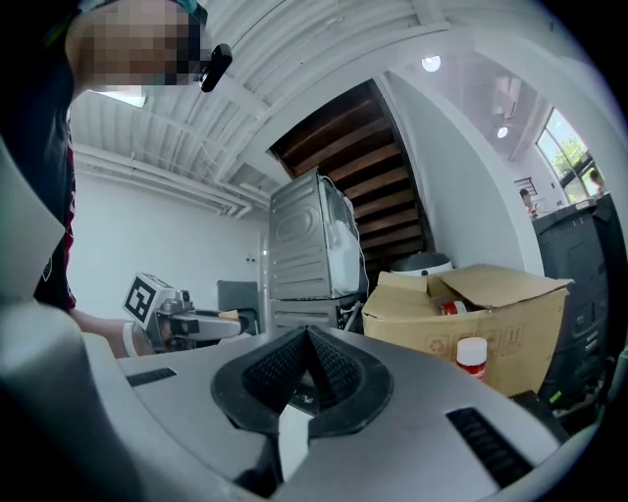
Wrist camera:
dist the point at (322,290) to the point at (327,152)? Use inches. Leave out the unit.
56.4

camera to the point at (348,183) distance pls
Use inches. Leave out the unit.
65.4

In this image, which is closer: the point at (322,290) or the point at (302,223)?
point at (322,290)

